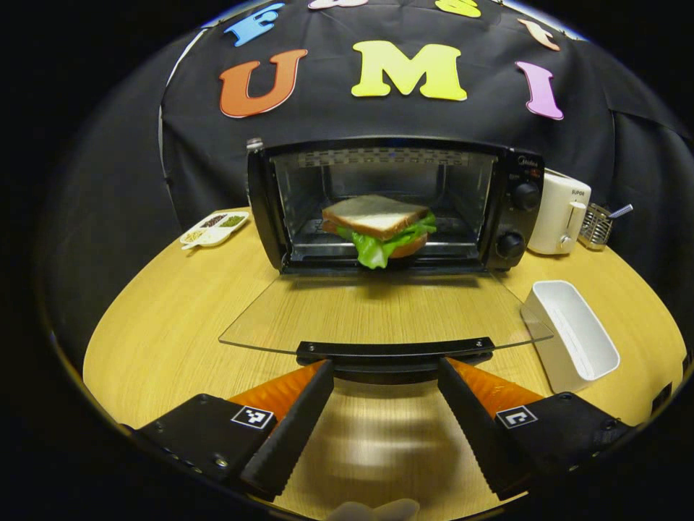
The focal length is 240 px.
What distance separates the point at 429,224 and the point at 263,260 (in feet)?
0.852

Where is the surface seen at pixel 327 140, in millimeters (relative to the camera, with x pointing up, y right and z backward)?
(131, -24, -197)

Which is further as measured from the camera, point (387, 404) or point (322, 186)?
point (322, 186)

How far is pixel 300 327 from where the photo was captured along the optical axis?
23.6 centimetres

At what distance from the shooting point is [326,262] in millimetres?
285

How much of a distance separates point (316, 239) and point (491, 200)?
0.721 feet

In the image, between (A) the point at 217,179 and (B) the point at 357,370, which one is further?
(A) the point at 217,179

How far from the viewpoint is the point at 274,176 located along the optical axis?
23.5 cm

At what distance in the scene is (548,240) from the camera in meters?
0.262

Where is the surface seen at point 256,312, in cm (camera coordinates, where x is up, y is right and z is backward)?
(-7.0, -11.4, -26.3)

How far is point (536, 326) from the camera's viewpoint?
15.8cm

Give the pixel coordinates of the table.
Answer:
(168, 318)

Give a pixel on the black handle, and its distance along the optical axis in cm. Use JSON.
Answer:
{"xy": [395, 353], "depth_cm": 13.7}

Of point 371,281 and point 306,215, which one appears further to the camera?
point 306,215

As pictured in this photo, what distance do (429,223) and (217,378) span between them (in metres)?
0.312

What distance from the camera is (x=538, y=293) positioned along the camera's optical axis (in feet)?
0.594

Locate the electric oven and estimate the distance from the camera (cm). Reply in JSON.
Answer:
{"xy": [392, 146], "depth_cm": 19.1}

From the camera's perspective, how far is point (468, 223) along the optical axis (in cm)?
27.5

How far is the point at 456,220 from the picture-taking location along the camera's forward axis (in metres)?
0.298

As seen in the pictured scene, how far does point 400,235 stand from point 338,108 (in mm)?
514
